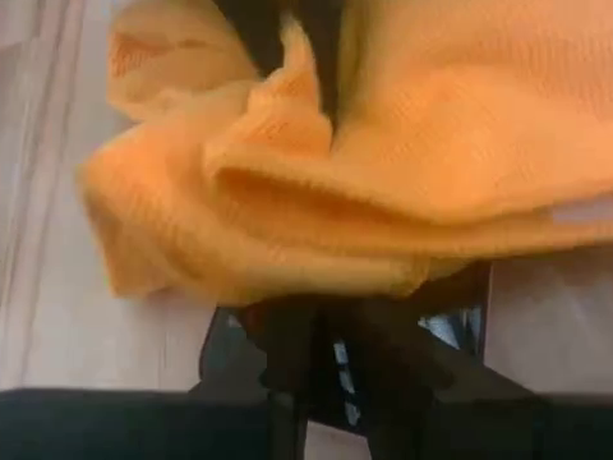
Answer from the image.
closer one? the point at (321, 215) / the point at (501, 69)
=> From the camera's viewpoint, the closer of the point at (321, 215) and the point at (501, 69) is the point at (321, 215).
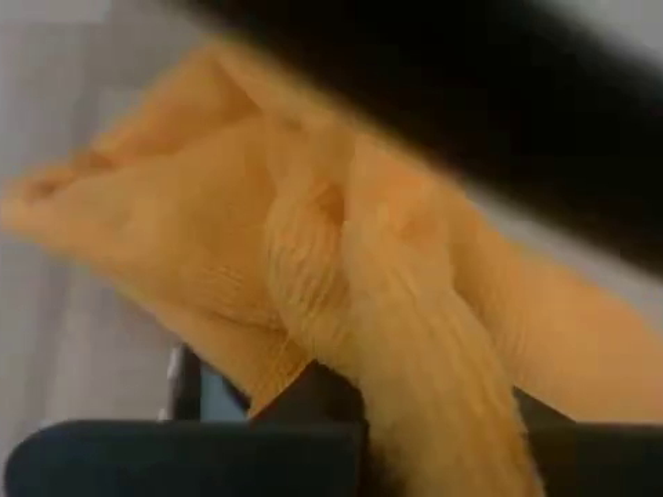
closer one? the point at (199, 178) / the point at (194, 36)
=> From the camera's viewpoint, the closer of the point at (199, 178) and the point at (194, 36) is the point at (199, 178).
